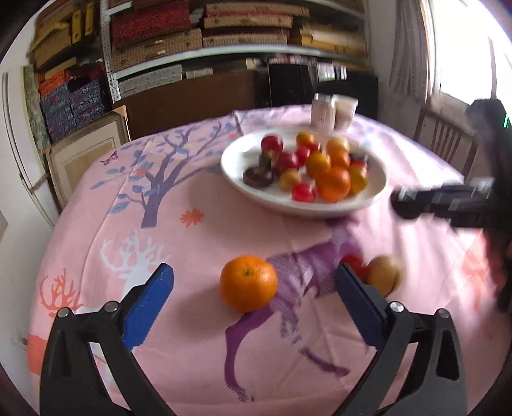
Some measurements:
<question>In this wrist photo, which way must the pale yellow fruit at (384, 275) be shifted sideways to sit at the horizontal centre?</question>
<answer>left</answer>
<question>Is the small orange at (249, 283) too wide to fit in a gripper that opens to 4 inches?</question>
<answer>no</answer>
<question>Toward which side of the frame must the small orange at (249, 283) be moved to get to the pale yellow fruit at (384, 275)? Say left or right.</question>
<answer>right</answer>
